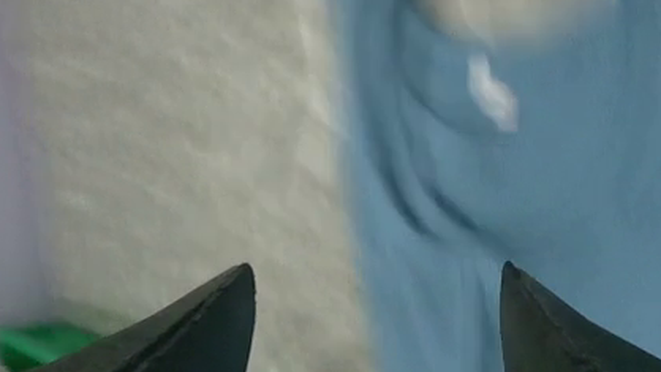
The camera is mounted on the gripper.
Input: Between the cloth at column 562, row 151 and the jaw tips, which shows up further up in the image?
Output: the cloth at column 562, row 151
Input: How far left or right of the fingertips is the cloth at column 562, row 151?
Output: right: 3.1 inches
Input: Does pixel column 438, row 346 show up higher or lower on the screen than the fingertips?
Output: lower
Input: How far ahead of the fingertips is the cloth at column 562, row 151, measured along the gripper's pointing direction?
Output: 4.5 inches
